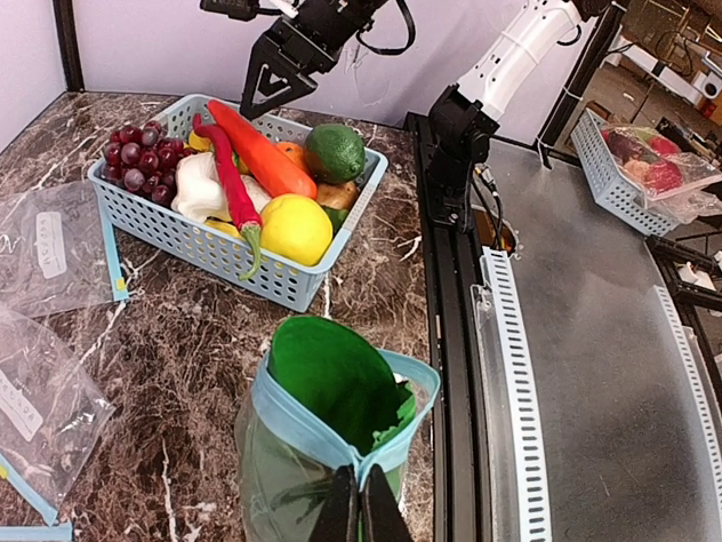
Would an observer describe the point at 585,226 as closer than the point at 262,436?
No

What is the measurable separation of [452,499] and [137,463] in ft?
0.92

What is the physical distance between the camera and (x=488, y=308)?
1.482 ft

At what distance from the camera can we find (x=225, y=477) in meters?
0.28

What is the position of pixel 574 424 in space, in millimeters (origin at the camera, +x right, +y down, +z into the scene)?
(242, 172, 375)

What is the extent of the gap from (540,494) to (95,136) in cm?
77.6

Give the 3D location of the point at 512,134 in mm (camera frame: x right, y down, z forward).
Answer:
(314, -282, 738)

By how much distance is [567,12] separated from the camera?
365mm

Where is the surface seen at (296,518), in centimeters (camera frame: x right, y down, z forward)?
(-1.8, 7.1, 9.7)

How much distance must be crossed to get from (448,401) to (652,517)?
31.3 cm

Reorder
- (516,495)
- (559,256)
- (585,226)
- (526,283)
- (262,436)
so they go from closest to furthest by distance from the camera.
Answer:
(262,436) < (516,495) < (526,283) < (559,256) < (585,226)

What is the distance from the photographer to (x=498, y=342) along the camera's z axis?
0.42 metres

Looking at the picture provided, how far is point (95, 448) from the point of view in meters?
0.26

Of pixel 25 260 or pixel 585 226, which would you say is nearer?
pixel 25 260

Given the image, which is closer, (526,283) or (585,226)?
(526,283)

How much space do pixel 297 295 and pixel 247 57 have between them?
1.723ft

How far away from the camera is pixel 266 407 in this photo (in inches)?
4.11

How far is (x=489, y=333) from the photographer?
1.410 ft

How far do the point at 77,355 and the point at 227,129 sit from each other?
28.8 cm

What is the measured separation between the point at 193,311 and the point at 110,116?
17.60 inches

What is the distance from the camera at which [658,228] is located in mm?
626

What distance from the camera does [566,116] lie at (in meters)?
0.67

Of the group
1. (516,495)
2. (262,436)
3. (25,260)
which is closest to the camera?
(262,436)
